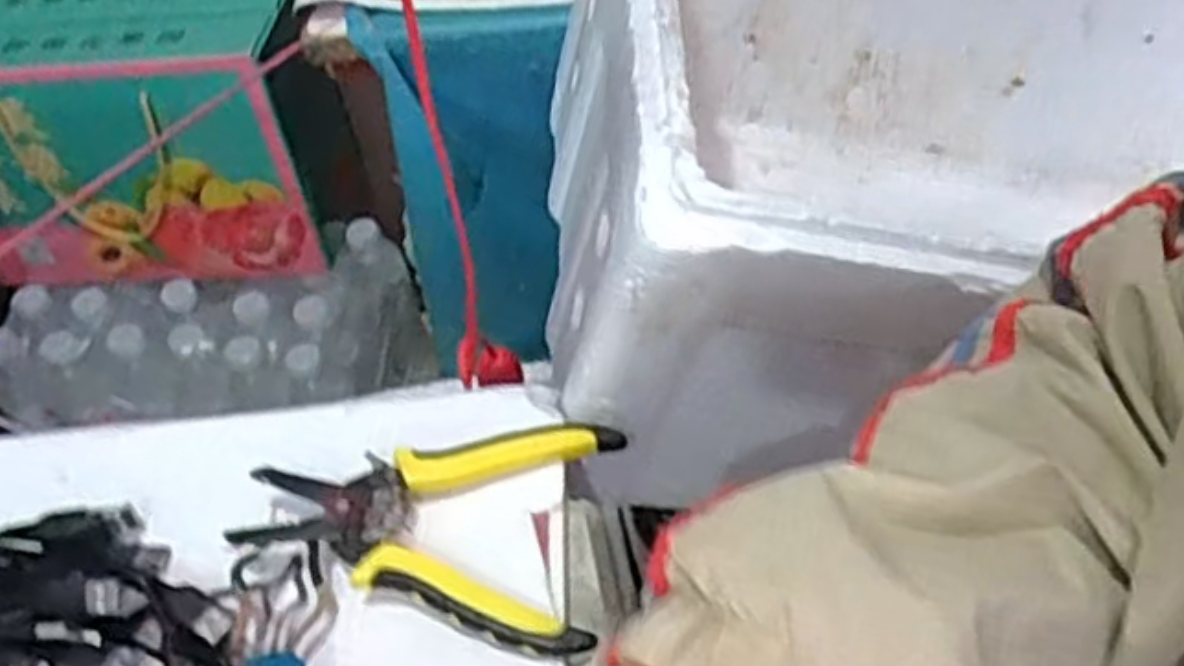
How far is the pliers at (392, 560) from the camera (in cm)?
48.8
